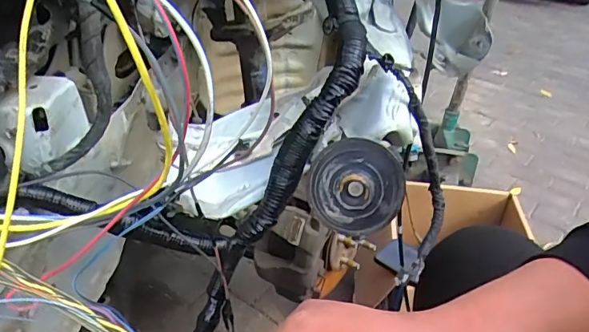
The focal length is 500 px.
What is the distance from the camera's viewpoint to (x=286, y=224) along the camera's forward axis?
0.75 meters

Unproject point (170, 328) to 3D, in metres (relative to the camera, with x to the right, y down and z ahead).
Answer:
(-0.274, 0.357, 1.110)

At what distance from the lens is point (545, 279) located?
0.31 meters

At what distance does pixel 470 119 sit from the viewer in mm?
2132

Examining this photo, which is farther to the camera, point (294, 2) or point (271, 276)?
point (294, 2)

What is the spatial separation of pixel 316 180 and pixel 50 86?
244 millimetres

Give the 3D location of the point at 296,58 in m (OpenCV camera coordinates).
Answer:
(0.005, -0.261, 1.220)

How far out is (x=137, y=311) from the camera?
107.3cm

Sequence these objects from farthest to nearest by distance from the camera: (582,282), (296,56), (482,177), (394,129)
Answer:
1. (482,177)
2. (296,56)
3. (394,129)
4. (582,282)

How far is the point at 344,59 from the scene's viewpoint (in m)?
0.42

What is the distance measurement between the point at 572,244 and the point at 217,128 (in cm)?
31.0

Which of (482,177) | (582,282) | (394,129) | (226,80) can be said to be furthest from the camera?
(482,177)

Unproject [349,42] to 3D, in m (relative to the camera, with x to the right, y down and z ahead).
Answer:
(0.046, -0.104, 0.426)

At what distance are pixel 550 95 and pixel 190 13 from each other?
212.9 cm

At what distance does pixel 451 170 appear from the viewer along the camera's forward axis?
1.53 m

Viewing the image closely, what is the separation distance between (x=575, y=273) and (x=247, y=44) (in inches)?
22.14

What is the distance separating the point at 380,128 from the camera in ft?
1.45

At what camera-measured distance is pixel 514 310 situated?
0.29 metres

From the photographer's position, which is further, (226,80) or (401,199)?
(226,80)

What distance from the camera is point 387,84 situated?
45.7 cm

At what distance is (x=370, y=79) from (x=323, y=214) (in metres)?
0.14

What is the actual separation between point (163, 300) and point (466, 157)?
0.96 meters

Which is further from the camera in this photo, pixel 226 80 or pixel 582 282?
pixel 226 80
